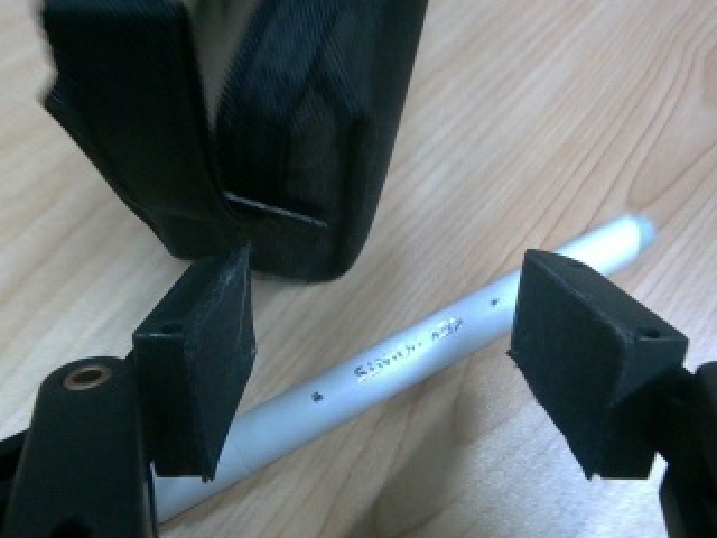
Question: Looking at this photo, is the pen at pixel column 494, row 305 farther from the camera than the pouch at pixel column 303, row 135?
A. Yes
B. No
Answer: A

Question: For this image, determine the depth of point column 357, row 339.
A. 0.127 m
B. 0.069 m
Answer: A

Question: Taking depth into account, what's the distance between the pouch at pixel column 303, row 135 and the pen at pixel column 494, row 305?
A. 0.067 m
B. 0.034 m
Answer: A

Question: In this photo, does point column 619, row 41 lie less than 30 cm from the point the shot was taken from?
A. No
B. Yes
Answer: B

